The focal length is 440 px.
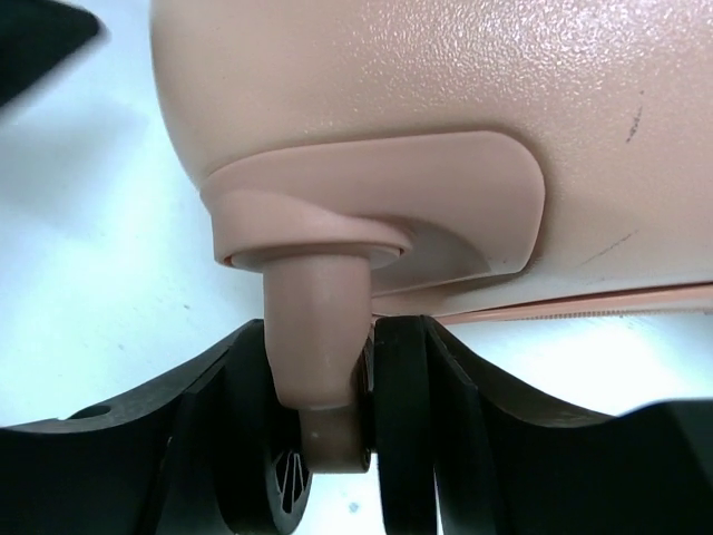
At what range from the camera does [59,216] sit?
0.321m

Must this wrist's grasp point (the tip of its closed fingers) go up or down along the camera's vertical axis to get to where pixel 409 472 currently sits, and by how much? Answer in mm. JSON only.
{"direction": "down", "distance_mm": 24}

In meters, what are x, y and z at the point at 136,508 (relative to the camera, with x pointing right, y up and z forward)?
(-0.033, -0.036, 0.063)

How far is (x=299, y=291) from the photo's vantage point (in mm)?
99

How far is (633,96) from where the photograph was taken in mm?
85

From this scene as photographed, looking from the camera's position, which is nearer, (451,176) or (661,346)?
(451,176)

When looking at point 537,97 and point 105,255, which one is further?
point 105,255

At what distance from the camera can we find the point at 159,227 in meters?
0.312

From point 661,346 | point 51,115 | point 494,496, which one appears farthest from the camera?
point 51,115

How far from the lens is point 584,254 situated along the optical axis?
110mm

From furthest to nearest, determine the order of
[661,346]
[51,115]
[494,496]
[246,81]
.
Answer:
[51,115] > [661,346] > [246,81] > [494,496]

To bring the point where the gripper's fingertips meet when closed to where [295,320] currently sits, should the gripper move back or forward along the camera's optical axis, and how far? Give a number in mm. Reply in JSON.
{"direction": "back", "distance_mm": 49}

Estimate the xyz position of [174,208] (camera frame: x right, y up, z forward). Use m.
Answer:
(-0.132, 0.038, 0.313)

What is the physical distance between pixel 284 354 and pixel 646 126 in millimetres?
90

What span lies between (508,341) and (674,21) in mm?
226

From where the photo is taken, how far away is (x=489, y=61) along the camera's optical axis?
8.2 centimetres

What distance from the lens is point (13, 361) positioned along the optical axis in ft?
1.016

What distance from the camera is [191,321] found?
0.300 m

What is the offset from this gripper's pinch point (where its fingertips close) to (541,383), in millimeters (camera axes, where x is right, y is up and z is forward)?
(121, -58, 125)

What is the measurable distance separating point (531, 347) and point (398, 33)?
242mm

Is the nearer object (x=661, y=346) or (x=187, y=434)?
(x=187, y=434)

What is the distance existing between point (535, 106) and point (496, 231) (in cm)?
2.9

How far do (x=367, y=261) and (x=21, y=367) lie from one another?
32.6 cm

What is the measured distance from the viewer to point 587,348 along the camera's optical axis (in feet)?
0.901

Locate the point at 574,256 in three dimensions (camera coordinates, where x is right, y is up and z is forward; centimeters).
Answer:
(5.5, 0.1, 11.1)

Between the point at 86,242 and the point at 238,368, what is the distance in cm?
27.8

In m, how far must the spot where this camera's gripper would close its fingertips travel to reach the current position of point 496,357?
0.165
